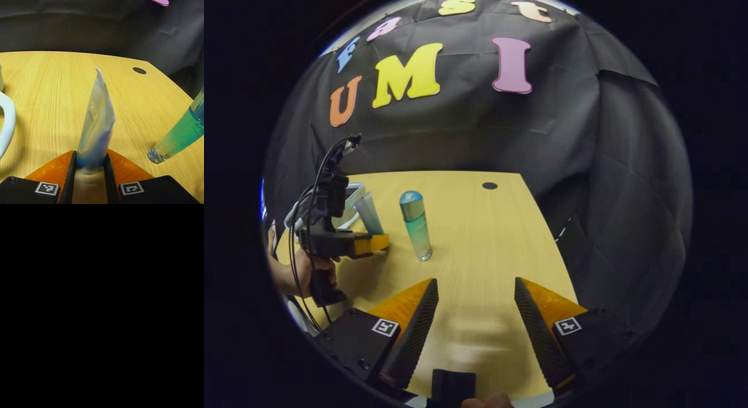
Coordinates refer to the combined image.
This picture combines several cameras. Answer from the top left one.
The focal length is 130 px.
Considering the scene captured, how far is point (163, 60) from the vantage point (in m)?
0.601

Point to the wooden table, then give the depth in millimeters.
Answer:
(53,85), 262 millimeters

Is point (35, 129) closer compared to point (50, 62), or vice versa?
point (35, 129)

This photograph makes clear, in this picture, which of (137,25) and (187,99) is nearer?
(187,99)

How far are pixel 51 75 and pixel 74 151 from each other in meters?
0.232

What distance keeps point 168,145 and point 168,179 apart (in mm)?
72

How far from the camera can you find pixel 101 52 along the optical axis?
1.699ft

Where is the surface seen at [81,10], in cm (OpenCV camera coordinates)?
(-6.9, -39.5, 35.9)

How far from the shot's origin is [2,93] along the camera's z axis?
14.6cm

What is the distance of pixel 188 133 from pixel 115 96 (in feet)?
0.604

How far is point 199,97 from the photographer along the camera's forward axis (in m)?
0.096

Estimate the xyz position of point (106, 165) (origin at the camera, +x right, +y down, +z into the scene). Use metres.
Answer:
(0.006, 0.069, 0.107)

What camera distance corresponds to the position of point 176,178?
13.5 cm

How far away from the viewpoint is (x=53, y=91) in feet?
0.797

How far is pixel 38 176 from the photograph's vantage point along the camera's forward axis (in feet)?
0.248

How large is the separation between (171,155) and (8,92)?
1.030 ft

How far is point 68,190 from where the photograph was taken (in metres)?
0.066

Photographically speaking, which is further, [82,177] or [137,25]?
[137,25]
